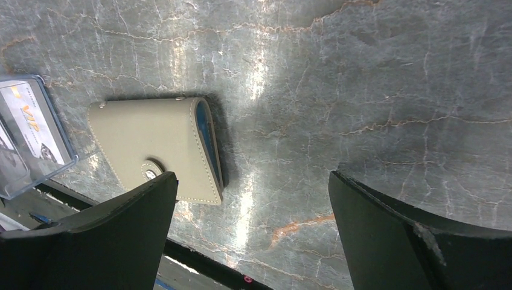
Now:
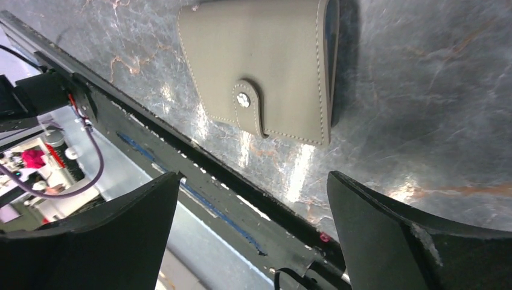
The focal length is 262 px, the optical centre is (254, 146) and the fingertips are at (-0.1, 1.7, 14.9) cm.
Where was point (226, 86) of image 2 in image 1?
[135, 164]
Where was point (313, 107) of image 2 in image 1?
[203, 176]
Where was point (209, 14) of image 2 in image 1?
[114, 110]
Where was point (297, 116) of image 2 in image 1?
[194, 184]
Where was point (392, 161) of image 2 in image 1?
[271, 207]
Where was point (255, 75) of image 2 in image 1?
[157, 155]
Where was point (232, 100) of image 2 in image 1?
[142, 176]
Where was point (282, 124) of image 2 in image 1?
[185, 190]
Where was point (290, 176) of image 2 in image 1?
[205, 230]
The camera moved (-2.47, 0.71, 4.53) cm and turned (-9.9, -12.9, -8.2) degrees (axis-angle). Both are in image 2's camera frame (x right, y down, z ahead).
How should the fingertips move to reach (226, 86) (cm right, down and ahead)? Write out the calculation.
Same point in image 1: (135, 164)
Lens distortion: small
Without the rotation = (135, 164) rotated by (9.9, 12.9, 8.2) degrees = (202, 107)
Shift in x = 202 - 226 = -24 px
Pixels from centre = 202 - 254 = -52 px
Depth = (focal length * move right - pixels from centre * move ahead) / shift = (262 * (-2.47) - (-52) * 4.53) / (-24) = (-647.14 - (-235.56)) / (-24) = -411.58 / (-24) = 17.1 cm
Right of the camera = (x - centre x) * depth / focal length = (226 - 254) * 17.1 / 262 = -1.8 cm
Down from the camera = (y - centre y) * depth / focal length = (86 - 146) * 17.1 / 262 = -3.9 cm
Offset = (right, down, depth) - fingertips = (-1.8, -3.9, 17.1) - (-0.1, 1.7, 14.9) = (-1.7, -5.6, 2.2) cm
Between the fingers? no
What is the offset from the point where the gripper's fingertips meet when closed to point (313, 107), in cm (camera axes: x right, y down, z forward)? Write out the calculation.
Same point in image 1: (203, 176)
Lens distortion: small
Without the rotation = (203, 176) rotated by (9.9, 12.9, 8.2) degrees = (262, 127)
Shift in x = 262 - 313 = -51 px
Pixels from centre = 262 - 254 = 8 px
Depth = (focal length * move right - pixels from centre * move ahead) / shift = (262 * (-2.47) - 8 * 4.53) / (-51) = (-647.14 - 36.24) / (-51) = -683.38 / (-51) = 13.4 cm
Right of the camera = (x - centre x) * depth / focal length = (313 - 254) * 13.4 / 262 = 3.0 cm
Down from the camera = (y - centre y) * depth / focal length = (107 - 146) * 13.4 / 262 = -2.0 cm
Offset = (right, down, depth) - fingertips = (3.0, -2.0, 13.4) - (-0.1, 1.7, 14.9) = (3.1, -3.7, -1.5) cm
Between the fingers? no
